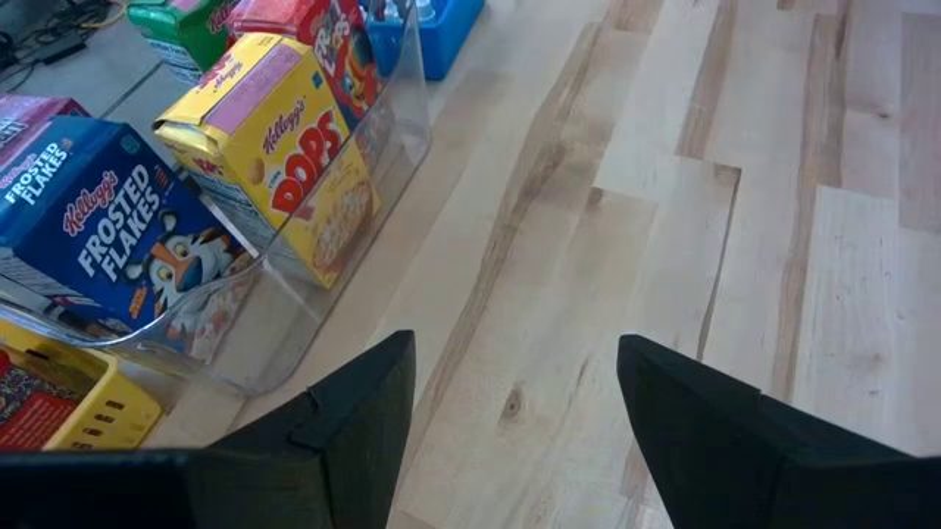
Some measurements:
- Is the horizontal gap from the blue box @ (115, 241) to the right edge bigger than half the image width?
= yes
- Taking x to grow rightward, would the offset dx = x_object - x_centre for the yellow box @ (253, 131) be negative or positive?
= negative
